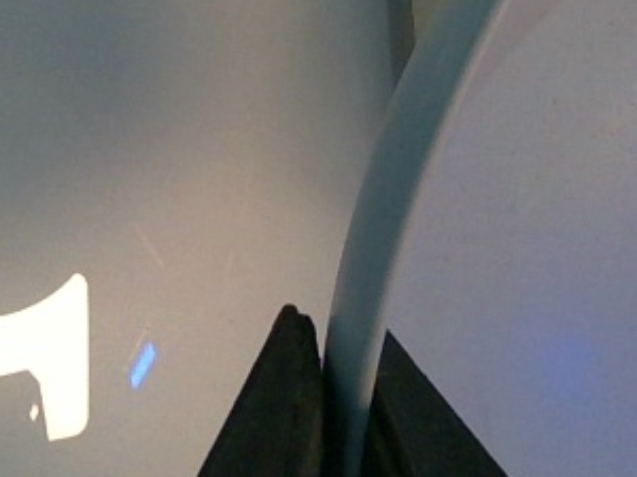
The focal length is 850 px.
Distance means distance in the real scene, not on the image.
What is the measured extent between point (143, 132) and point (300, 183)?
0.287ft

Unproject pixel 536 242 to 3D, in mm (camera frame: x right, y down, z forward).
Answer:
(31, 0, 127)

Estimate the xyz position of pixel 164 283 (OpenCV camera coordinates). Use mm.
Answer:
(-71, 20, 388)

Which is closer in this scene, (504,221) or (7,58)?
(504,221)

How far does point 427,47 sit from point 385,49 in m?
0.380

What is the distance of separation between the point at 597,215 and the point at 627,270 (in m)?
0.013

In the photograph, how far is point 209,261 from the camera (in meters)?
0.401

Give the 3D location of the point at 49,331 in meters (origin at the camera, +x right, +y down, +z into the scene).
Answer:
(-0.115, 0.040, 0.359)

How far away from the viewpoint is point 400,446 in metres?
0.079

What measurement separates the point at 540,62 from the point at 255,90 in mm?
304

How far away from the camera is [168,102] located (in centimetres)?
38.6

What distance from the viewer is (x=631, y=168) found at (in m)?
0.134

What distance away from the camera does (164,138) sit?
0.386m

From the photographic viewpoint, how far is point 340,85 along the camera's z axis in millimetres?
439

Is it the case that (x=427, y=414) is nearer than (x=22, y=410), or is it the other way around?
(x=427, y=414)

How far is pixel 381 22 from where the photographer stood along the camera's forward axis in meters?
0.452

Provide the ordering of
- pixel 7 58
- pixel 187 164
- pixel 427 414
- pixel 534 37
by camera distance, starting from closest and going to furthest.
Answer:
pixel 427 414
pixel 534 37
pixel 7 58
pixel 187 164

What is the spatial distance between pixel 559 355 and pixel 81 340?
10.68 inches

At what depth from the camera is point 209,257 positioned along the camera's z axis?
401mm

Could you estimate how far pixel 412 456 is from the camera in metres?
0.078

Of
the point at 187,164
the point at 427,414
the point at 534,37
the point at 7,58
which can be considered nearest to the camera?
the point at 427,414

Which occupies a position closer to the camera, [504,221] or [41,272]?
[504,221]

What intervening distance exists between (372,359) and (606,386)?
71 millimetres
